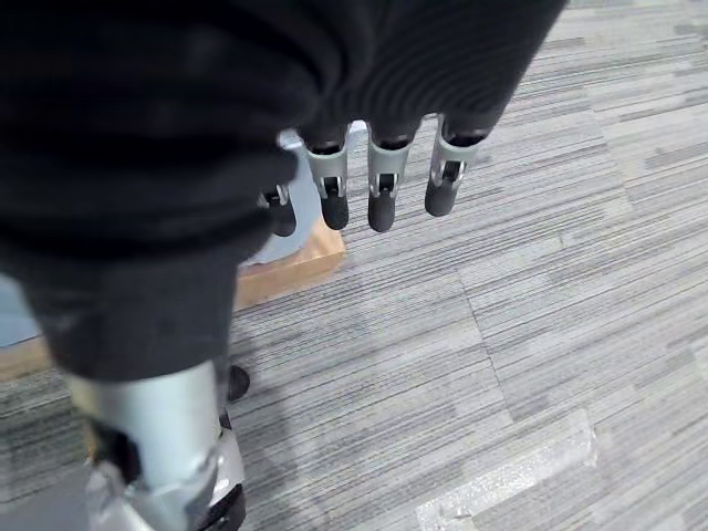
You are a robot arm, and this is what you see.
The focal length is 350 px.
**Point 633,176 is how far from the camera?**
75.6 cm

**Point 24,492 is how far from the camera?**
48.2 cm

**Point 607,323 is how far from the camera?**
71.1 cm

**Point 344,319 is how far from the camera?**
61.5 cm

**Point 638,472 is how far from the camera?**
67.4 cm

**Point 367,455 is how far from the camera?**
60.1 cm

